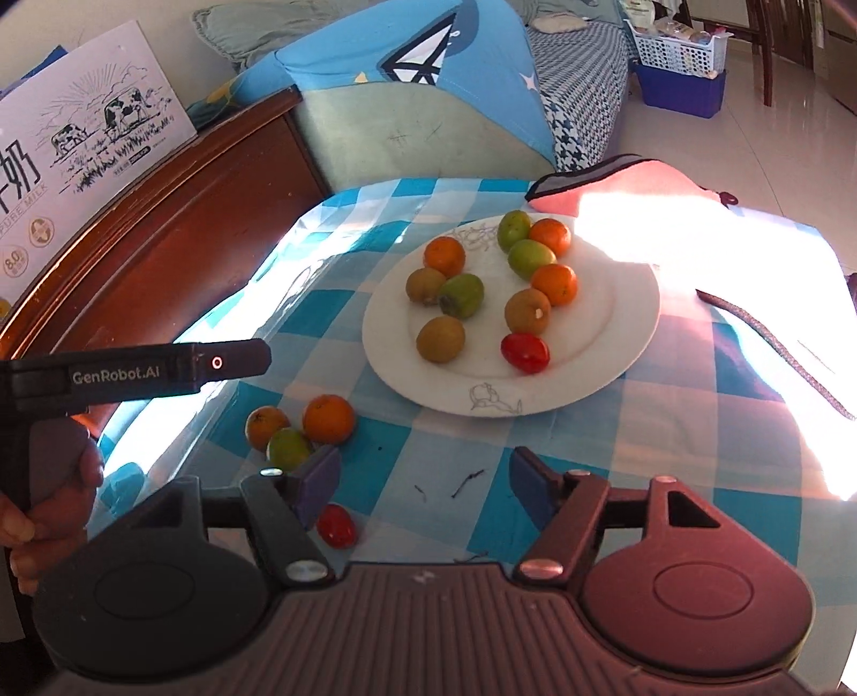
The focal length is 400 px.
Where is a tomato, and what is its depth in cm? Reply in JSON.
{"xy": [525, 351], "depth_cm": 21.2}
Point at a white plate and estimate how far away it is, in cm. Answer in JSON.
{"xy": [596, 337], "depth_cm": 21.9}
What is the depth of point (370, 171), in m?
0.482
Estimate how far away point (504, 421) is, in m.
0.210
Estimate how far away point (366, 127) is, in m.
0.429
